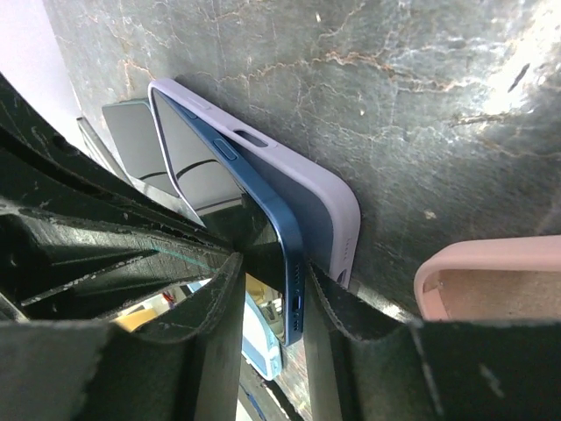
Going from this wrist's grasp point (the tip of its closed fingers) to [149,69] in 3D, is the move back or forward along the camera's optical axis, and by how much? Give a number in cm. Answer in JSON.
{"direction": "forward", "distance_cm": 6.8}

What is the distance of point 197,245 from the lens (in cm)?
14.0

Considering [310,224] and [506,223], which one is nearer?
[506,223]

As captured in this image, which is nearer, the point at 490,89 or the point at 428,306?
the point at 490,89

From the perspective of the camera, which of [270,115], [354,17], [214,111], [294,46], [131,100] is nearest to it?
[354,17]

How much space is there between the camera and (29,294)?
0.12 meters

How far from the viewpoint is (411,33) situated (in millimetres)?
77

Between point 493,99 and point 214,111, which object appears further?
point 214,111

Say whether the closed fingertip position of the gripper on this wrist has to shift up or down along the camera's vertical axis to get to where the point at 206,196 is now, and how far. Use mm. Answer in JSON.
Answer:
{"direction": "up", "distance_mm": 28}

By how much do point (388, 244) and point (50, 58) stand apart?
0.59m

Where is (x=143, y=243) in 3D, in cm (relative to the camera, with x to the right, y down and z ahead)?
(-5.2, 1.2, 13.2)

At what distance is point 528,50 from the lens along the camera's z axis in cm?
6.2

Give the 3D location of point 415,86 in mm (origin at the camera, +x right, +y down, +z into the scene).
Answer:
(33, -30, 81)

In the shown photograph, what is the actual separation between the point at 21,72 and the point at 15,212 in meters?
0.53

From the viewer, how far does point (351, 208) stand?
110 millimetres

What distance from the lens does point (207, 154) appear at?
0.478 feet

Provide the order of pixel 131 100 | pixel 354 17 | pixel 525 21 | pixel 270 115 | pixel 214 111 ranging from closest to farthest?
pixel 525 21 < pixel 354 17 < pixel 270 115 < pixel 214 111 < pixel 131 100

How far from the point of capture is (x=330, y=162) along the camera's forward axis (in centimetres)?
11.6

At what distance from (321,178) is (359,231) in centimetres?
2.3

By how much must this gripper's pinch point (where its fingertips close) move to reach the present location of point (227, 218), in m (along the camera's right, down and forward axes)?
(-0.021, -0.017, 0.001)

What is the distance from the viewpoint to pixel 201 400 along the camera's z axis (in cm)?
6.2

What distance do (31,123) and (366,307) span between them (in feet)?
0.40

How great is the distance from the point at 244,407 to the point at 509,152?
0.39 meters

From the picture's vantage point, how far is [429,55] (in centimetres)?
7.6

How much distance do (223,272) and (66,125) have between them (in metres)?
0.59

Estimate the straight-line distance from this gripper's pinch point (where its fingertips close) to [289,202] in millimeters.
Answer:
37

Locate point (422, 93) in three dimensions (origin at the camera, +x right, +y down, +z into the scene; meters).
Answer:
(0.034, -0.028, 0.081)
